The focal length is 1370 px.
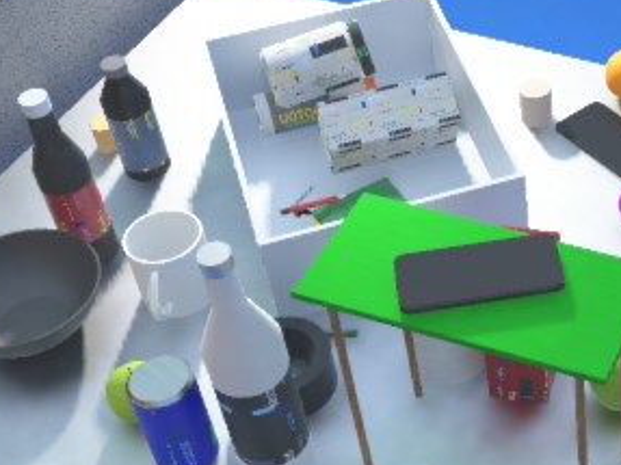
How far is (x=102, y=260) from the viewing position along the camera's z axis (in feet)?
5.555

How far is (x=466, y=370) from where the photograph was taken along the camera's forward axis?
4.782 ft

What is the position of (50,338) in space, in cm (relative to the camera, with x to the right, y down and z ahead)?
(-27.4, 11.5, 154.8)

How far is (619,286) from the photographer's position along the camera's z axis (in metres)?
1.162

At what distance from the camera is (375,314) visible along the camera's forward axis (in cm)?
118.7

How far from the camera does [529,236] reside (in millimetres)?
1213

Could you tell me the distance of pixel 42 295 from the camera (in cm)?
167.0

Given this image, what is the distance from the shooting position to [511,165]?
1542mm

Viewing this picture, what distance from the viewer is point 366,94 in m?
1.677

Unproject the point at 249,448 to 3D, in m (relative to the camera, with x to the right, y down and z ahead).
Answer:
(-0.058, 0.211, 1.363)

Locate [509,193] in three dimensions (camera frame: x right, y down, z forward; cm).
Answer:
(22.0, -4.4, 152.5)

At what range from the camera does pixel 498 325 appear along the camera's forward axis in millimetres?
1154

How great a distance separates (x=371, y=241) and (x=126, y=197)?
0.597 meters
